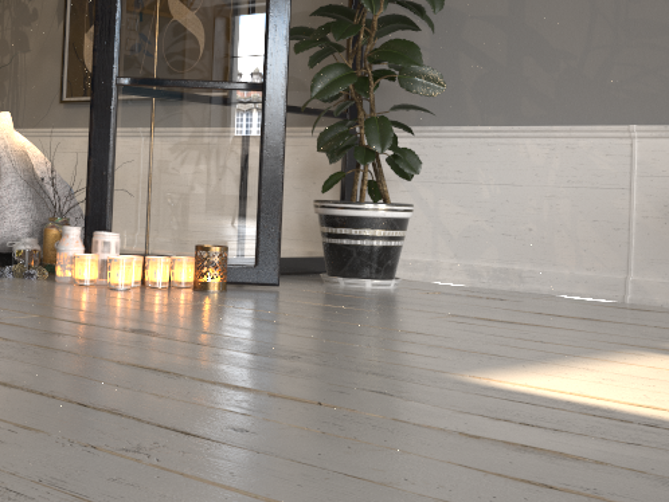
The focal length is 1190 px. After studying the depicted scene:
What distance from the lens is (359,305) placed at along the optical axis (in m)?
3.51

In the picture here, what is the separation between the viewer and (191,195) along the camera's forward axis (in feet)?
12.7

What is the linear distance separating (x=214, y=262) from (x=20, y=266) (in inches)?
24.8

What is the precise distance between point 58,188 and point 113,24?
762mm

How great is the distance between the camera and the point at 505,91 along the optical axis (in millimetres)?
4456

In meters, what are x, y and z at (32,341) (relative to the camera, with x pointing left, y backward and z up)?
(0.60, -2.34, -0.18)

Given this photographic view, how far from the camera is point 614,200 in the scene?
165 inches

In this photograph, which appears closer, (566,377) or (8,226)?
(566,377)

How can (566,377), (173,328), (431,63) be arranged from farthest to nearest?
(431,63) → (173,328) → (566,377)

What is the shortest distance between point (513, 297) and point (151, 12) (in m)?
1.55

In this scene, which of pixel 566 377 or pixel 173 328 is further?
pixel 173 328

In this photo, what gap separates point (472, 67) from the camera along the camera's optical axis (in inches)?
179

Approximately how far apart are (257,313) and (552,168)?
5.31 ft

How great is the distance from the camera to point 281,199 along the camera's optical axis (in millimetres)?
3873

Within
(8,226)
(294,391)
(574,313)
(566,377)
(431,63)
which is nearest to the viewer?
(294,391)

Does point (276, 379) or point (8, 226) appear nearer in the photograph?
point (276, 379)

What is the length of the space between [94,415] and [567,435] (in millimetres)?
661

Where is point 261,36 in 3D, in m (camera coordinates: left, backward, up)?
(0.24, -3.85, 0.70)

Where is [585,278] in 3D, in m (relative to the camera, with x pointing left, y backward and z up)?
(-0.86, -4.26, -0.09)

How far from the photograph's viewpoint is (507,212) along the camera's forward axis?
4.46 metres

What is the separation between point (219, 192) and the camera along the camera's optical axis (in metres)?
3.87

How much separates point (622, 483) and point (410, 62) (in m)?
2.53

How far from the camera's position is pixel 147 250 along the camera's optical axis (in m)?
3.85
